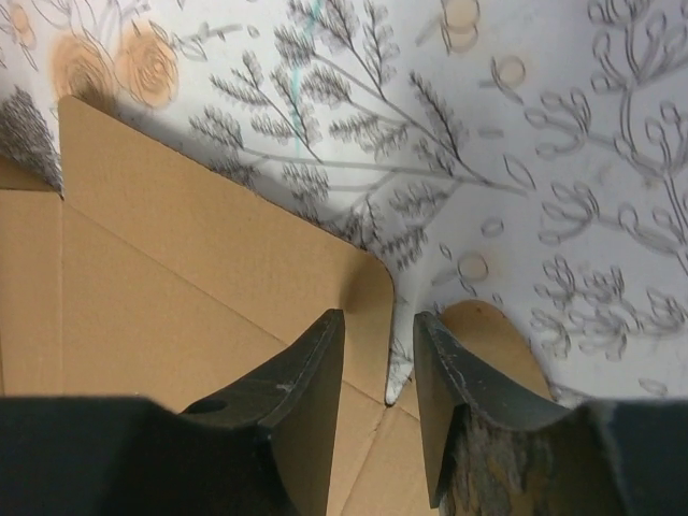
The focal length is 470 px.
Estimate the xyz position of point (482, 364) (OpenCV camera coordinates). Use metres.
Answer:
(0.029, 0.022, 0.094)

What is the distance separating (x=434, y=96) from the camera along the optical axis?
129 millimetres

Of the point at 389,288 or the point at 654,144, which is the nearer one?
the point at 654,144

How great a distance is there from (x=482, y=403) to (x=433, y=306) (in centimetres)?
7.5

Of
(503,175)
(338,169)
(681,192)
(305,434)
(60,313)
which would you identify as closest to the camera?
(305,434)

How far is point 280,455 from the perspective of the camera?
0.060 meters

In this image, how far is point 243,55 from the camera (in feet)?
0.515

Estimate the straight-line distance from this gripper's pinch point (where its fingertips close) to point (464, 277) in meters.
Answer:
0.031

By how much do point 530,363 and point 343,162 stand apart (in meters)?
0.085

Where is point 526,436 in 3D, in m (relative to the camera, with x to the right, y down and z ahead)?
(0.017, 0.017, 0.043)

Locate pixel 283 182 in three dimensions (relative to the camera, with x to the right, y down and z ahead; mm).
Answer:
(-21, -26, 164)

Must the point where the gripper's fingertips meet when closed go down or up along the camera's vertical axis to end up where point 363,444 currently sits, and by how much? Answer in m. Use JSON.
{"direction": "down", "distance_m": 0.051}

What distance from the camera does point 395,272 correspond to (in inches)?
5.95

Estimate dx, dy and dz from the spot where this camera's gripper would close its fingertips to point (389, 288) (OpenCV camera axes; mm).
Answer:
(4, -10, 3)

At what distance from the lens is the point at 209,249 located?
0.188 metres

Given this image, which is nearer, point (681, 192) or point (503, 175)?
point (681, 192)

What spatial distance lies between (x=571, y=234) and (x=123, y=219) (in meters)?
0.180

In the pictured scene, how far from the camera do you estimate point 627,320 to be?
11.9 centimetres

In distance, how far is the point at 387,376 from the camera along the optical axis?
16.3 centimetres

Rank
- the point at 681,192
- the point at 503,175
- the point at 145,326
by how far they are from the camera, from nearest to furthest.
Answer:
1. the point at 681,192
2. the point at 503,175
3. the point at 145,326

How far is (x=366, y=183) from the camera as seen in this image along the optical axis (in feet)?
0.483

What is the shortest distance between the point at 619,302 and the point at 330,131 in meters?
0.098

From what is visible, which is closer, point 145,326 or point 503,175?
point 503,175

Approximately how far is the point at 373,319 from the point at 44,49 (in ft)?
0.597

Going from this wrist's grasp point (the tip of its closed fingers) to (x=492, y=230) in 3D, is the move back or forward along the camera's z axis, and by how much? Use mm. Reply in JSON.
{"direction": "back", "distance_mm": 18}

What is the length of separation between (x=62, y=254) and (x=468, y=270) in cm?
20.5

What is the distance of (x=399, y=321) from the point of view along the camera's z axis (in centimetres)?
15.5
